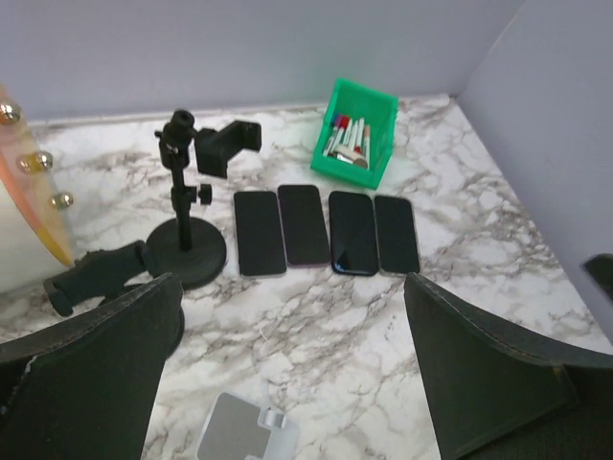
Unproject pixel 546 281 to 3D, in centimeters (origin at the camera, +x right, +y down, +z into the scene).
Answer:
(42.7, 8.4, 67.1)

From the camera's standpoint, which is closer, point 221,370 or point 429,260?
point 221,370

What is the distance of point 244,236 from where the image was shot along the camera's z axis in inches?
22.17

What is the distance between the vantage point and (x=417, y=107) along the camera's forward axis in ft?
2.670

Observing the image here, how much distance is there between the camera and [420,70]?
770mm

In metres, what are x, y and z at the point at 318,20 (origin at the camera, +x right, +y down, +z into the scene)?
(0.014, -0.339, 0.591)

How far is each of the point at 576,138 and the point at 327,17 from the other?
48.4cm

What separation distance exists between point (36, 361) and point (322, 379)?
466mm

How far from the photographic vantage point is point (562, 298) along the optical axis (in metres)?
0.660

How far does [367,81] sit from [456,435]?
2.448 ft

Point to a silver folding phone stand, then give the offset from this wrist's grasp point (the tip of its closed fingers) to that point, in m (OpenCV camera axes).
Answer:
[239,436], offset (-0.062, 0.180, 0.219)

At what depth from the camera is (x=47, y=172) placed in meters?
0.448

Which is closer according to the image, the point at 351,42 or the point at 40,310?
the point at 40,310

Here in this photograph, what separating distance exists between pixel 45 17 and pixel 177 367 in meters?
0.467

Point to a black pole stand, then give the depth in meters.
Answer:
[184, 216], 0.447 meters

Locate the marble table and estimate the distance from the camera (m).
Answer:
(335, 335), 0.533 m

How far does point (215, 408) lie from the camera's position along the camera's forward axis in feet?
1.143

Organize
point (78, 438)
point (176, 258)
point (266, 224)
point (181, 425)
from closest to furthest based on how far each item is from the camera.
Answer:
point (78, 438) → point (181, 425) → point (176, 258) → point (266, 224)

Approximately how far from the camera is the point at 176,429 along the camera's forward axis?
43.5 cm

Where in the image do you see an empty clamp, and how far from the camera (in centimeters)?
(227, 147), 32.0 centimeters

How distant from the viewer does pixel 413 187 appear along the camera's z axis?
27.59 inches
